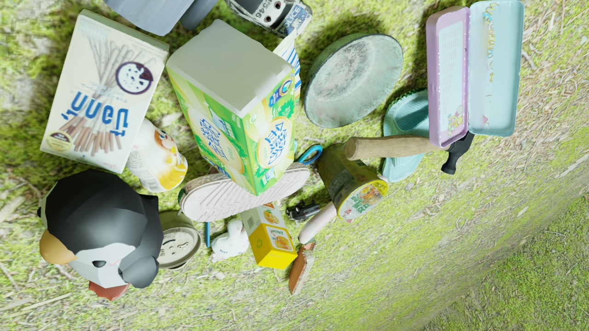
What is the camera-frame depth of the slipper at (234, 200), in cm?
63.5
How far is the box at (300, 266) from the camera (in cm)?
102.0
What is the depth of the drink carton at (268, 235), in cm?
72.6
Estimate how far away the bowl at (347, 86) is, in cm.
59.0
